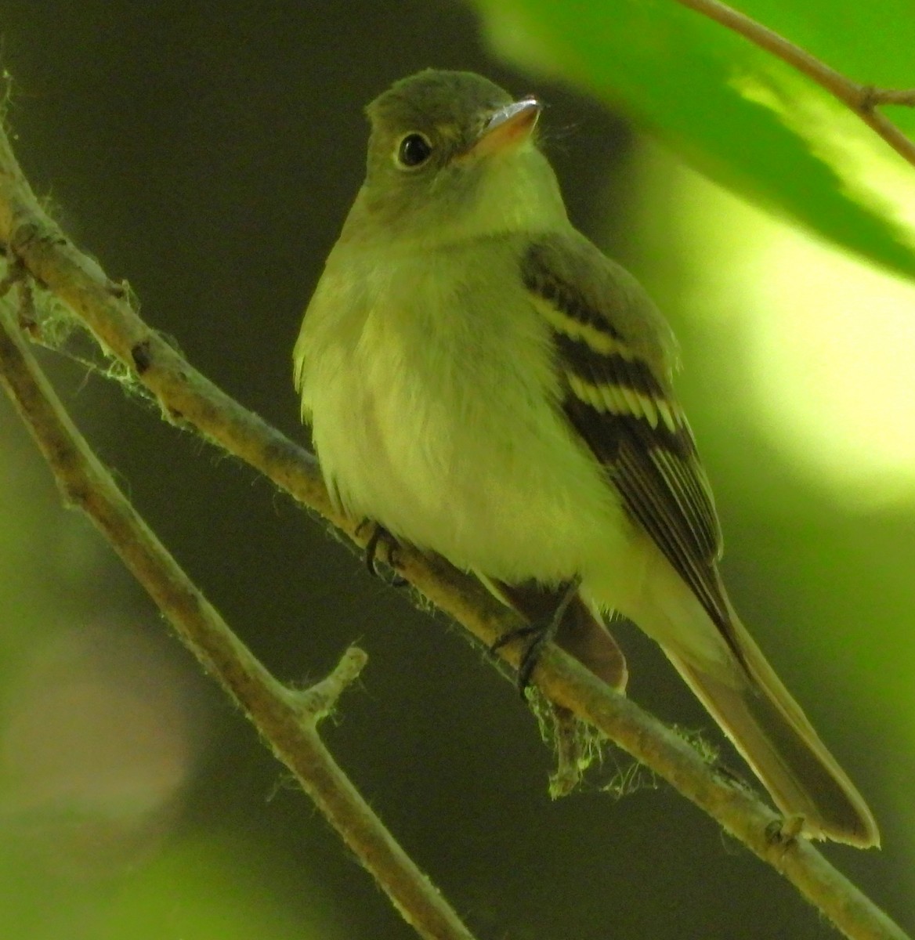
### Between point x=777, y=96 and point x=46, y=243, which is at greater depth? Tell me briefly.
Depth comparison of point x=777, y=96 and point x=46, y=243: the farther is point x=46, y=243.

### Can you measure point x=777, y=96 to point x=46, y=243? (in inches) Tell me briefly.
A straight line from point x=777, y=96 to point x=46, y=243 would be 4.6 inches long.

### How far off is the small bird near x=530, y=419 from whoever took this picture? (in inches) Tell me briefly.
The small bird near x=530, y=419 sits 10.5 inches from the camera.

